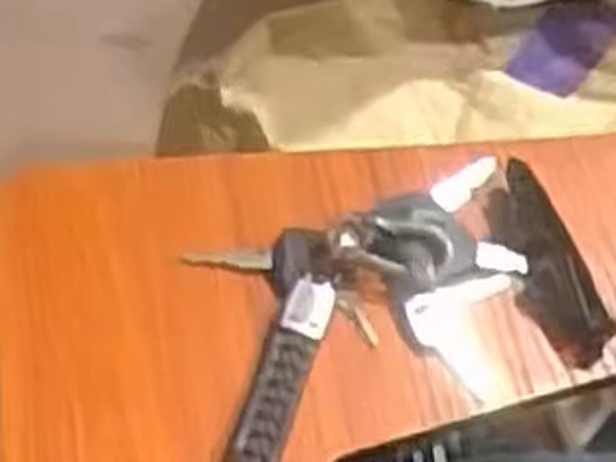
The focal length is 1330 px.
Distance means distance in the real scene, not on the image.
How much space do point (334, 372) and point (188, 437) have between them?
5.9 centimetres

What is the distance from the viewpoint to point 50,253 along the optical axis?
0.472m

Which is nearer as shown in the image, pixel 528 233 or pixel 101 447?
pixel 101 447

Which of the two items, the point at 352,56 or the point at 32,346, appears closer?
the point at 32,346

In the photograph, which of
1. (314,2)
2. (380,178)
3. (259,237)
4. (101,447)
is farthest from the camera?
(314,2)

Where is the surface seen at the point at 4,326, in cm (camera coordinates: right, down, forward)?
(-10.7, 3.4, 46.2)

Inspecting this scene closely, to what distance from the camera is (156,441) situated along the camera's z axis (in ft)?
1.440

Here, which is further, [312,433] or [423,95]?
[423,95]

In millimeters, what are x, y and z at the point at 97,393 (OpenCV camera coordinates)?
(-72, 56, 451)

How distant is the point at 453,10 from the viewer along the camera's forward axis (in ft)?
3.079

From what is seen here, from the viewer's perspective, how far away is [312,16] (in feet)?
2.950

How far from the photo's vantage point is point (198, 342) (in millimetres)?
467

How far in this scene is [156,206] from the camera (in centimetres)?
48.9

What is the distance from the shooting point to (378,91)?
956 millimetres

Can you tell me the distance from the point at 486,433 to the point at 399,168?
0.532 feet

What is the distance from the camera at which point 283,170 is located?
0.517 metres

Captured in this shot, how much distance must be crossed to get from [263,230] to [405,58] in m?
0.465

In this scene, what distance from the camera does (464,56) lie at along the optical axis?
3.175ft

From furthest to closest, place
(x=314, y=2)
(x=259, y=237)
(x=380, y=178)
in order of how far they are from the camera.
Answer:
(x=314, y=2)
(x=380, y=178)
(x=259, y=237)

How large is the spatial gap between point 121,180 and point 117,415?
0.096 metres

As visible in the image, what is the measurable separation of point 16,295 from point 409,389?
0.466 ft

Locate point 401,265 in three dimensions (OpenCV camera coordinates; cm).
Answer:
(3.4, 1.3, 48.5)

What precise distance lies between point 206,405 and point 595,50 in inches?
22.81
